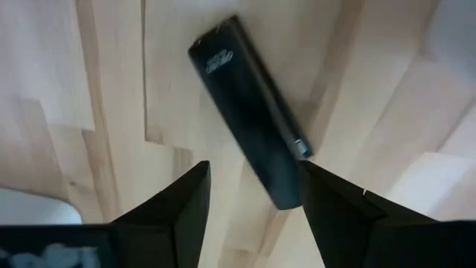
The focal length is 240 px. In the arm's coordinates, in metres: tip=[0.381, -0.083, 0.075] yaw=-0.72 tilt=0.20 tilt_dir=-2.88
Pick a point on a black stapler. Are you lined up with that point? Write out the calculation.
Black stapler: pixel (253, 112)
Spot straight below the gripper: (261, 134)
Offset right in the image: about -0.006 m
Offset up in the image: about 0.012 m
Image right, in the arm's axes = (cos(yaw), sin(yaw)) = (cos(-0.72), sin(-0.72)) = (0.752, -0.659)
Image up, in the arm's axes = (-sin(yaw), cos(yaw)) = (0.659, 0.752)
Move = offset right * image right + offset up * image up = -0.006 * (0.752, -0.659) + 0.012 * (0.659, 0.752) = (0.003, 0.013) m
Target = tip + move = (0.381, -0.083) + (0.003, 0.013) = (0.384, -0.070) m
Distance to move = sqrt(0.003^2 + 0.013^2) = 0.013 m
Lined up (within 0.02 m)? 0.013 < 0.02, so yes
